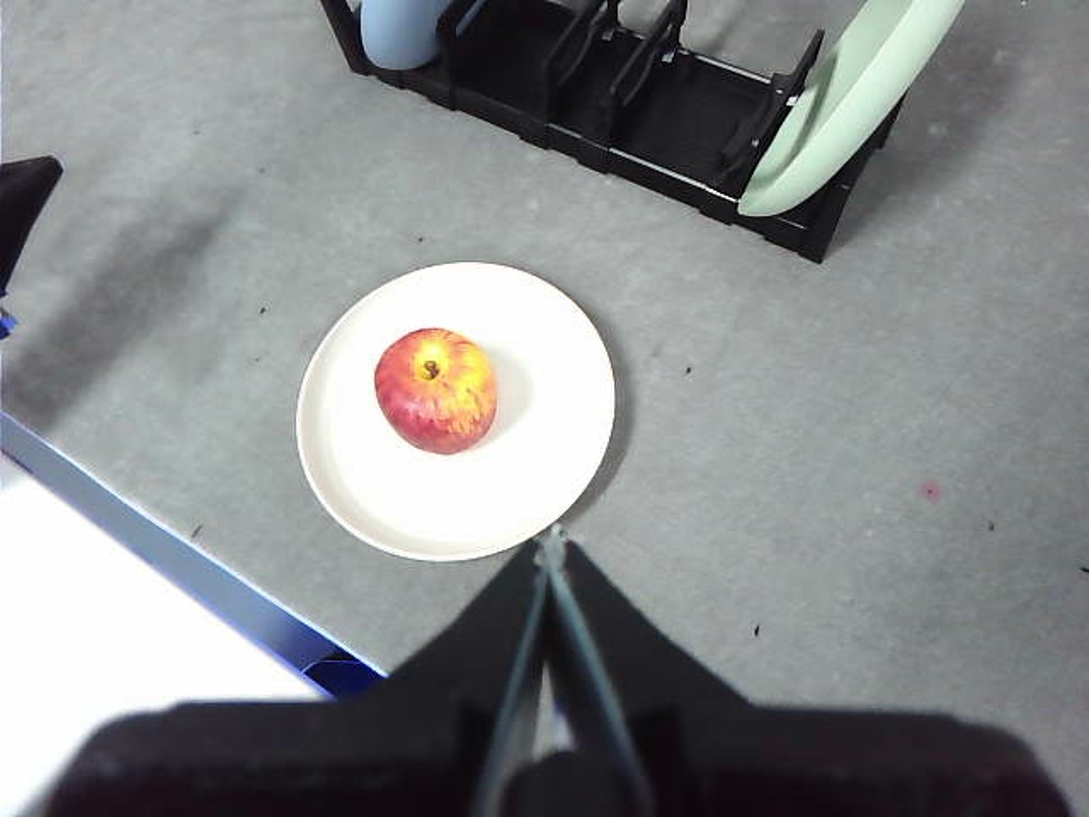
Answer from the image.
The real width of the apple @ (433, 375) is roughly 7 centimetres.
